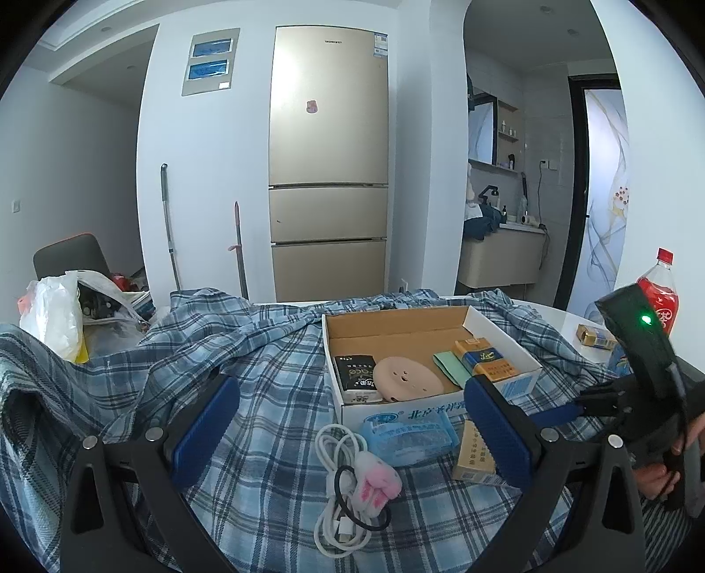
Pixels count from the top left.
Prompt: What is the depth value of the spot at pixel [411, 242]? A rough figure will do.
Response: 154 cm.

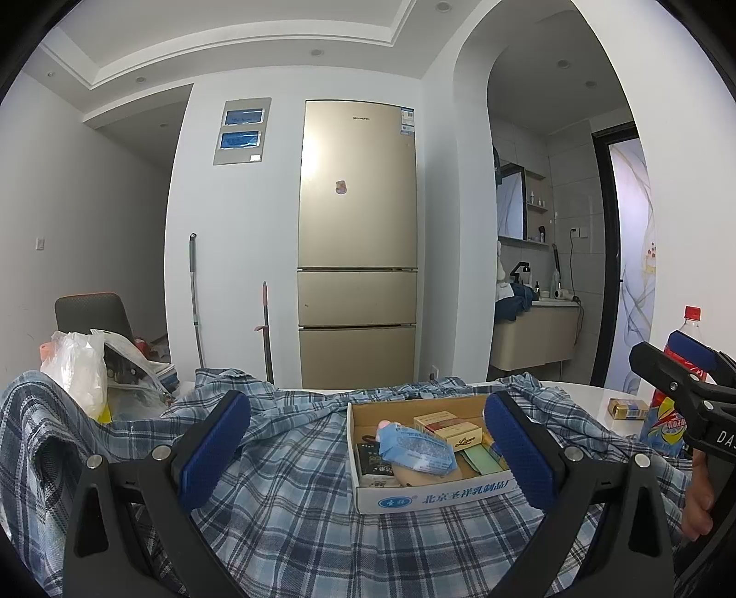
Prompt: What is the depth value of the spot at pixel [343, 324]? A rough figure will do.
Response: 122 cm.

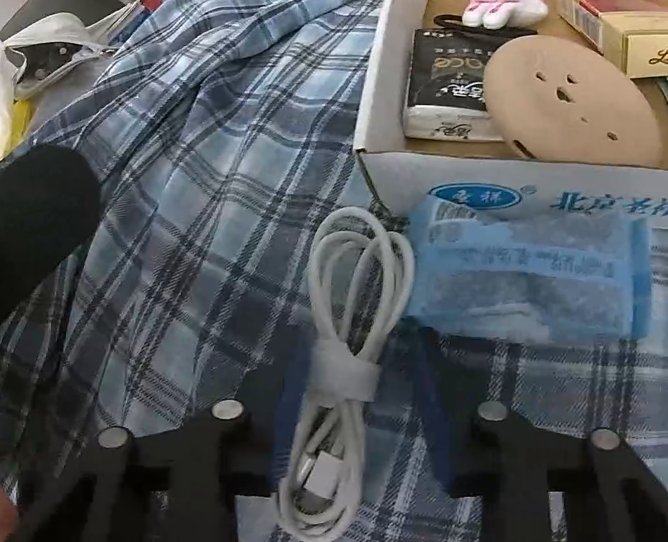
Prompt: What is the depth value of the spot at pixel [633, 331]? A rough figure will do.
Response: 9 cm.

